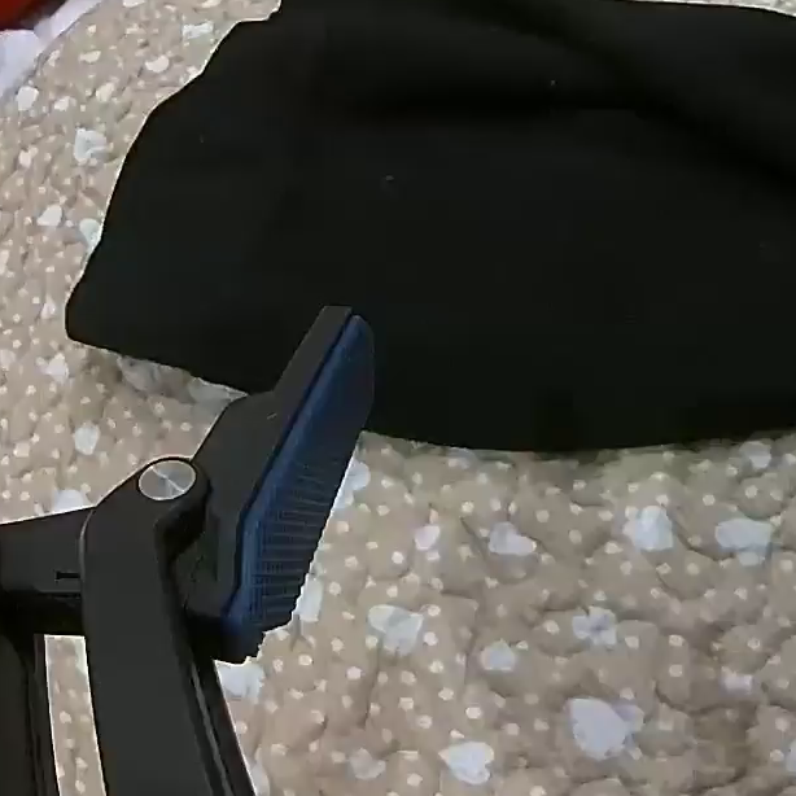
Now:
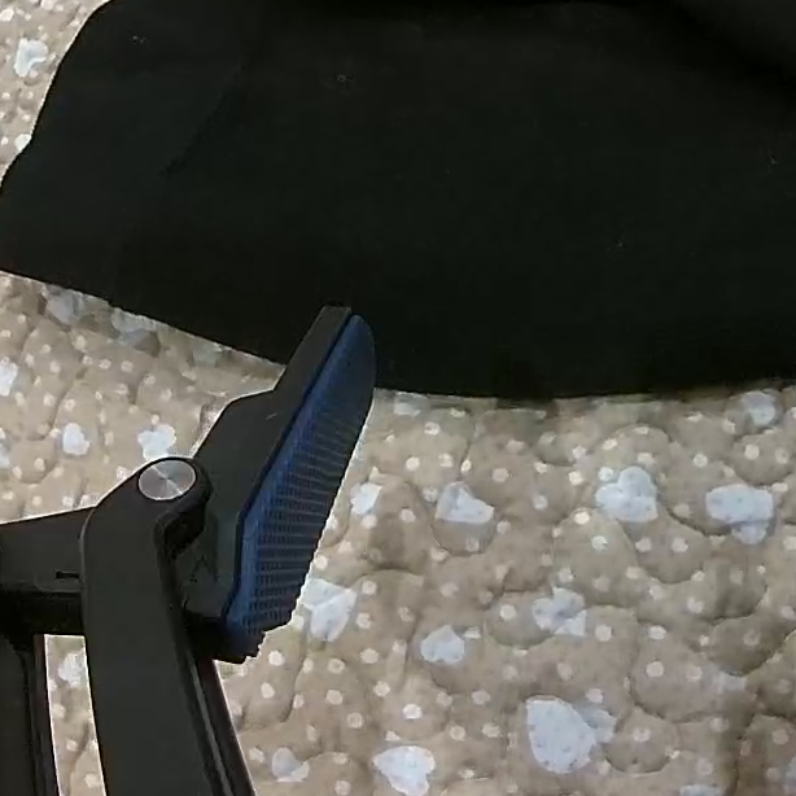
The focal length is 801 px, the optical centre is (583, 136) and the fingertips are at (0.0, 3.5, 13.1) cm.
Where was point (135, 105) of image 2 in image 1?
[199, 201]
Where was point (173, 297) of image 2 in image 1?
[243, 368]
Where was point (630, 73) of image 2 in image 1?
[640, 171]
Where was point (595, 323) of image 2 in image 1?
[618, 387]
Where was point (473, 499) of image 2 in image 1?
[520, 536]
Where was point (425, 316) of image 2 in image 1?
[474, 384]
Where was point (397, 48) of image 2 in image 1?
[433, 150]
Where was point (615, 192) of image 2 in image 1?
[631, 276]
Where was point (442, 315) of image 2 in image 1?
[488, 383]
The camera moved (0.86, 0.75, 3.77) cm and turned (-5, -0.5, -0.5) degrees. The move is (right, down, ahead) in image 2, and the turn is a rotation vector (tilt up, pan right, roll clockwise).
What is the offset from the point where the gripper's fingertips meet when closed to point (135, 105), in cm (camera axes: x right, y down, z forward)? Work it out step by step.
In image 1: (199, 201)
Lens distortion: too large to triangulate
Estimated depth ≈ 21.4 cm
Right of the camera ≈ -13.5 cm
Down from the camera ≈ -0.9 cm
Offset = (right, down, depth) - fingertips = (-13.5, -0.9, 21.4) - (0.0, 3.5, 13.1) = (-13.5, -4.4, 8.3) cm
Between the fingers? no
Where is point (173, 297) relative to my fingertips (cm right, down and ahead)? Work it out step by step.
In image 1: (243, 368)
Lens distortion: too large to triangulate
Estimated depth ≈ 18.1 cm
Right of the camera ≈ -10.4 cm
Down from the camera ≈ 4.1 cm
Offset = (right, down, depth) - fingertips = (-10.4, 4.1, 18.1) - (0.0, 3.5, 13.1) = (-10.4, 0.6, 5.0) cm
Between the fingers? no
